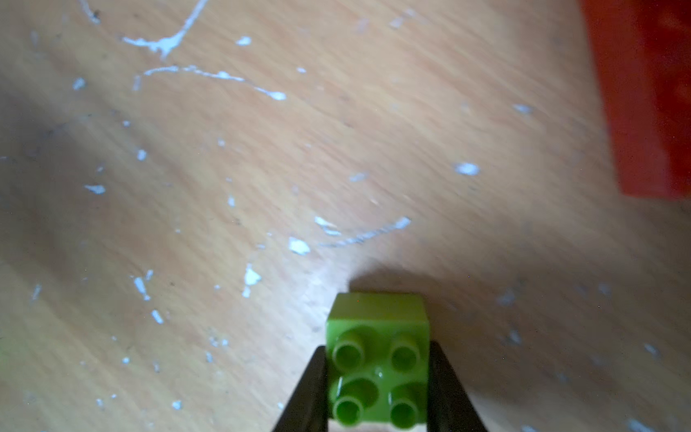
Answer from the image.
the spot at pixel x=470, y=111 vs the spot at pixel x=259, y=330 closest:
the spot at pixel x=470, y=111
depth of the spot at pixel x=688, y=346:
0.080 m
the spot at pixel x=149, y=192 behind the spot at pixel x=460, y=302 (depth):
0.033 m
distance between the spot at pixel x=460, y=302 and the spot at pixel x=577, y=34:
0.091 m
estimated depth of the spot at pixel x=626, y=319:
0.084 m
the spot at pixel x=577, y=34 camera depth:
0.080 m
